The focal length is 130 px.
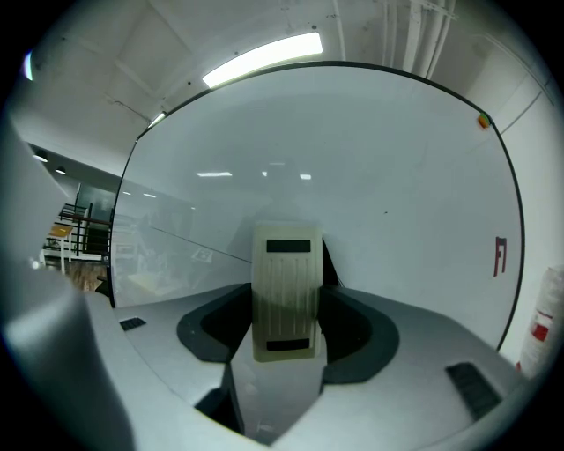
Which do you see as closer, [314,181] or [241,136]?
[314,181]

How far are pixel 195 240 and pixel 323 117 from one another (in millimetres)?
235

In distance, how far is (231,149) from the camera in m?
0.17

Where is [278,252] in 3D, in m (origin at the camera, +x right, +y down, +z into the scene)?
(-0.004, 0.023, 0.095)

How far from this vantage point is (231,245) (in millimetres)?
145

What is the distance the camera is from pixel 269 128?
0.16 m

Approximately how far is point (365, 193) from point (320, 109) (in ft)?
0.42

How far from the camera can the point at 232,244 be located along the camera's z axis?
14.5 cm

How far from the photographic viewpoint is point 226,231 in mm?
150

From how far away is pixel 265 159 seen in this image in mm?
151

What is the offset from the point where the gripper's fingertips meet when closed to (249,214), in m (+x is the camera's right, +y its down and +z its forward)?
(-0.030, -0.059, 0.039)

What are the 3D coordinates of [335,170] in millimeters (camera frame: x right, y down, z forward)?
(54, -52, 129)

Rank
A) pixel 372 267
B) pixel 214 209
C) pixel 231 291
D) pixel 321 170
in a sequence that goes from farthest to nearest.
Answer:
pixel 214 209, pixel 321 170, pixel 372 267, pixel 231 291

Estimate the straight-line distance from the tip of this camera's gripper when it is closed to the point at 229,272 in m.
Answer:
0.07

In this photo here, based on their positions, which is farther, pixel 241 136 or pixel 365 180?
pixel 241 136

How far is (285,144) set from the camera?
0.15m

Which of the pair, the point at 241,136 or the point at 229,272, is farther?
the point at 241,136

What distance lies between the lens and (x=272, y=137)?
154 millimetres

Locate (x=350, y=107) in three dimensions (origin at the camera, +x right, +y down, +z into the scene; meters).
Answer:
(0.090, -0.152, 0.135)

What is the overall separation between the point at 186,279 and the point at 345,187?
235 millimetres

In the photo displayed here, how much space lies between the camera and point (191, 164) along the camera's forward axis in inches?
7.35

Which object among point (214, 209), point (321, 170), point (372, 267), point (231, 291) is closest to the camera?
point (231, 291)

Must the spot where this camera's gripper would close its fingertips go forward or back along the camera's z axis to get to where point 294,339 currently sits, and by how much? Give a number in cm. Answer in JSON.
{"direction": "back", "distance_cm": 2.4}

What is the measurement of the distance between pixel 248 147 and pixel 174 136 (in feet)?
0.78

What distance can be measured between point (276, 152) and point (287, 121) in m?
0.05

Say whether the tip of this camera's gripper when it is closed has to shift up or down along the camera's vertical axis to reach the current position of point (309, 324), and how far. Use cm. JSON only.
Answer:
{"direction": "down", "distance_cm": 2.8}
